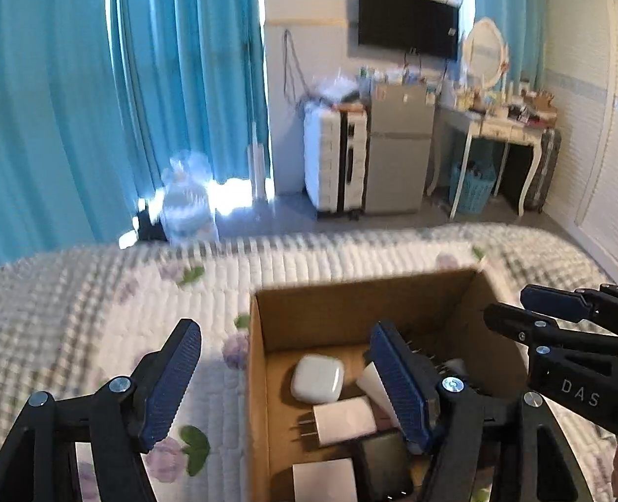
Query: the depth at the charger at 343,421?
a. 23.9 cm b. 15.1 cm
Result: a
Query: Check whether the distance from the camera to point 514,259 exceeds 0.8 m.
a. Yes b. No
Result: b
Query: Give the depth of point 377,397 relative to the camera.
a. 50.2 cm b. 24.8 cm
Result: b
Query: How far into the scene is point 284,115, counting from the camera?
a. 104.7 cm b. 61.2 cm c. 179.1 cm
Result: c
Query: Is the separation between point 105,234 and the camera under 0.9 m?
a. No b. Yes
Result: a
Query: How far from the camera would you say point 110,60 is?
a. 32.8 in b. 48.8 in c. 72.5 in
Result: b
